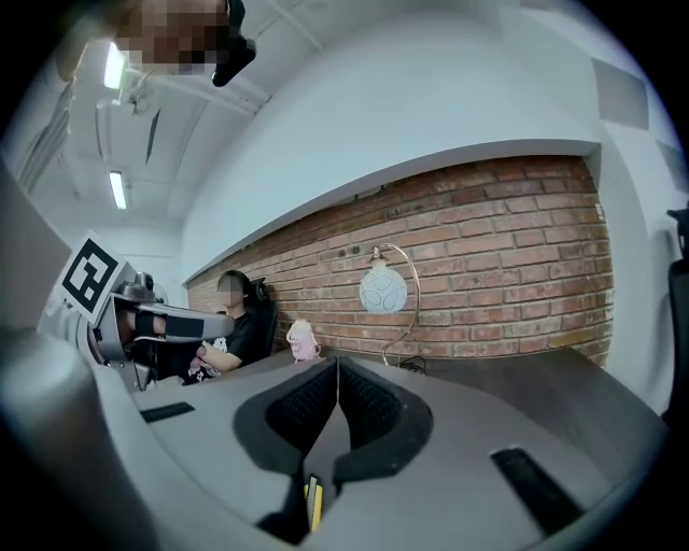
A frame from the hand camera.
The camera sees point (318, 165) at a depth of 611 millimeters.
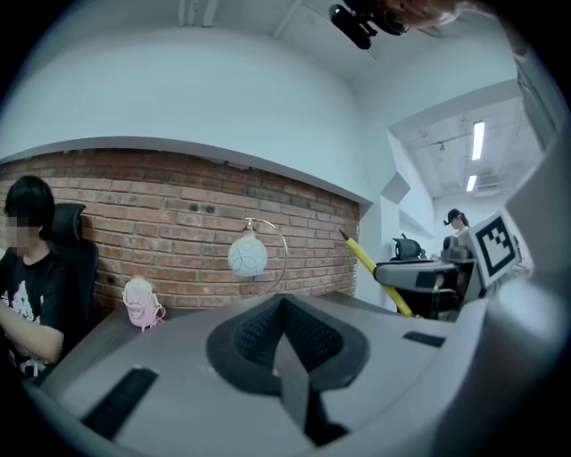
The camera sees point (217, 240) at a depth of 546 millimeters.
